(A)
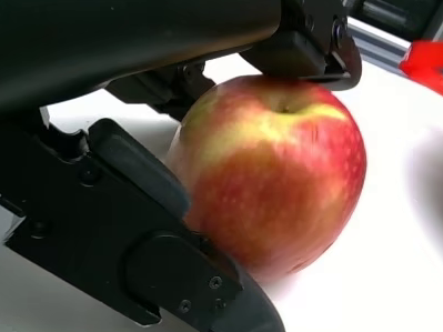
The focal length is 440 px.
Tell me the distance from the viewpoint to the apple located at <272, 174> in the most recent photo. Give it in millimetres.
120
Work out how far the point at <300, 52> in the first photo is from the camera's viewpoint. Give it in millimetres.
122
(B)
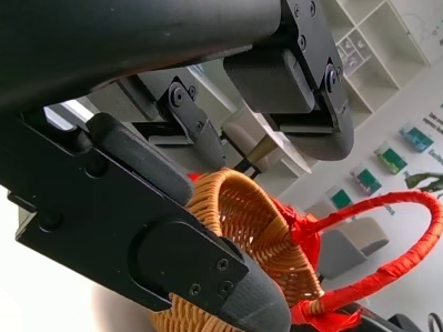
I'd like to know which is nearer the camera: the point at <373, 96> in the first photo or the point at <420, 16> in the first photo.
point at <373, 96> in the first photo
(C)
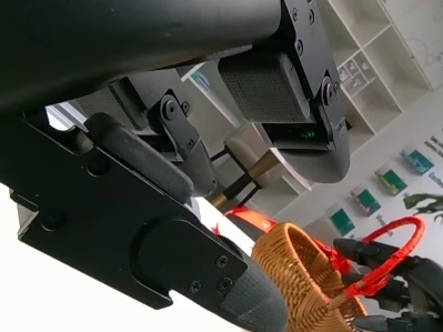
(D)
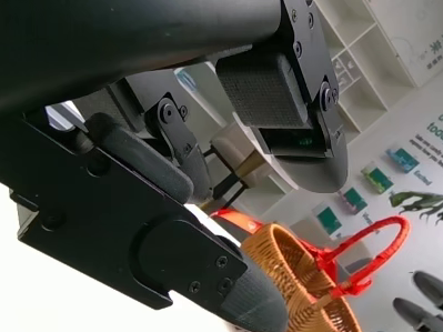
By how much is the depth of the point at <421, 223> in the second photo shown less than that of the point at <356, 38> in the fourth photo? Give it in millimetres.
738
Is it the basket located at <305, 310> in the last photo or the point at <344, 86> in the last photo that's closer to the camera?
basket located at <305, 310> in the last photo
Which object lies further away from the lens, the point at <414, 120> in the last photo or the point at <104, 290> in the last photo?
point at <414, 120> in the last photo
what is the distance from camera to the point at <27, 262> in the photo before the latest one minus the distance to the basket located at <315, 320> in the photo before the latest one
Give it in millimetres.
-153
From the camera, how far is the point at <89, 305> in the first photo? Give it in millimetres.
143
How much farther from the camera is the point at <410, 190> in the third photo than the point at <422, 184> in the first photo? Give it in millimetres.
3122
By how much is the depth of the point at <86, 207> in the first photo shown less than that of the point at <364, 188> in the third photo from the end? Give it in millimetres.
3491
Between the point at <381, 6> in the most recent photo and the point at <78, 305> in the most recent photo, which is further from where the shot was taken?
point at <381, 6> in the most recent photo
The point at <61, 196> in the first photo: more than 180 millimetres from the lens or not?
no
